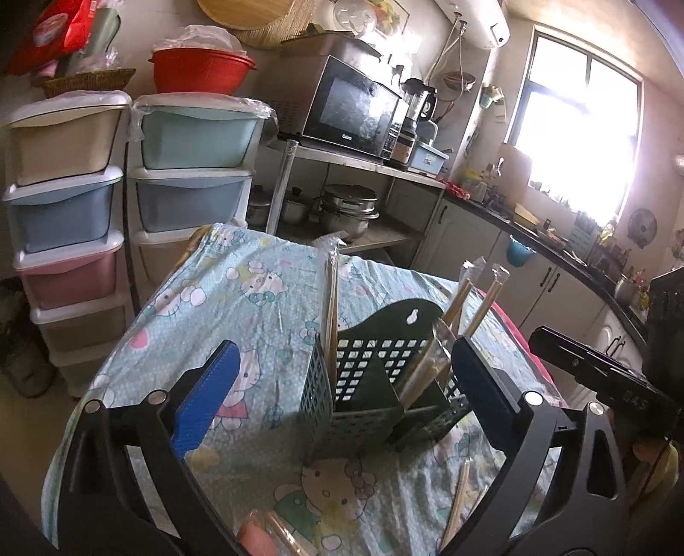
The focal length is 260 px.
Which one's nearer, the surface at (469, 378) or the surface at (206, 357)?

the surface at (469, 378)

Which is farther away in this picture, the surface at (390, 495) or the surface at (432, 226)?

the surface at (432, 226)

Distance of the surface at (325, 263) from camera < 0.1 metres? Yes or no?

no

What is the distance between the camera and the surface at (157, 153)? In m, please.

0.430 metres

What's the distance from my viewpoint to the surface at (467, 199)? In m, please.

1.422 metres

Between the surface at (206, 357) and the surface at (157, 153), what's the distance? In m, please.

0.461 metres

